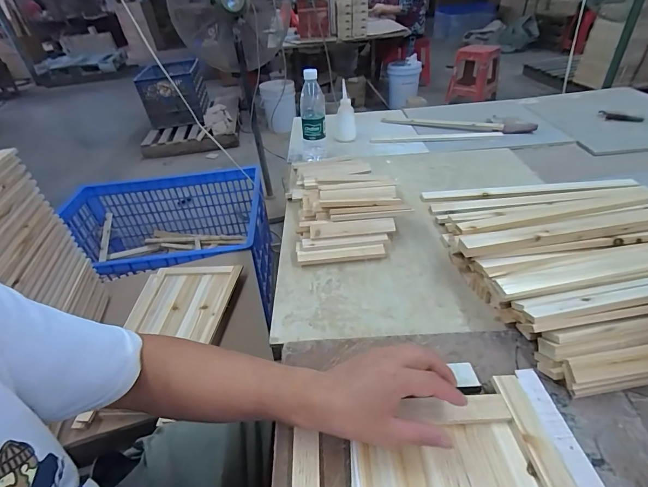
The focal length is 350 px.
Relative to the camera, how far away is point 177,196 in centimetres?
167.0

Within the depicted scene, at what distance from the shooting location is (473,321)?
20.39 inches

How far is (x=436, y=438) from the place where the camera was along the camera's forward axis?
330mm

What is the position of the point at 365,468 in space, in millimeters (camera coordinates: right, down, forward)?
(41, 226, 348)

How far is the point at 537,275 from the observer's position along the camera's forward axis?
475 mm

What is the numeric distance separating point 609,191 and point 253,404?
2.622 ft

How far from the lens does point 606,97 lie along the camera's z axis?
1.17m

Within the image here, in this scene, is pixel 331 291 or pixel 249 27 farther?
pixel 249 27

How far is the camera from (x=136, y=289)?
1.14 meters

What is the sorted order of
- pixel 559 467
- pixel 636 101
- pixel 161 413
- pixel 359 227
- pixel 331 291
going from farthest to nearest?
1. pixel 636 101
2. pixel 359 227
3. pixel 331 291
4. pixel 161 413
5. pixel 559 467

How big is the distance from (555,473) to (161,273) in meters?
1.01

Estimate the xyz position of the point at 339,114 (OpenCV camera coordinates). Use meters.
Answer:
(0.047, -0.389, 1.048)

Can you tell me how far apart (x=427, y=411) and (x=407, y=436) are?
63 mm

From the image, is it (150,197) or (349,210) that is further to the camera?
(150,197)

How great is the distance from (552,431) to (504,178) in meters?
0.58

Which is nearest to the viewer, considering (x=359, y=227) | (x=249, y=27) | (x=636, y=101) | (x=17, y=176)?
(x=359, y=227)

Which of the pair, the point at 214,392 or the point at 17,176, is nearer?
the point at 214,392

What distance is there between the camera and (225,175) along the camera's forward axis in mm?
1618

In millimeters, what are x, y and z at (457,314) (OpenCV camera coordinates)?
(202, 108, 525)

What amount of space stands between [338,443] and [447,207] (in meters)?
0.52

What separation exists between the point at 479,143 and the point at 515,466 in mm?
871

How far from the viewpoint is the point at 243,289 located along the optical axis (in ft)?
3.27

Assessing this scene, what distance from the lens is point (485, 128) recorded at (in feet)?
3.44
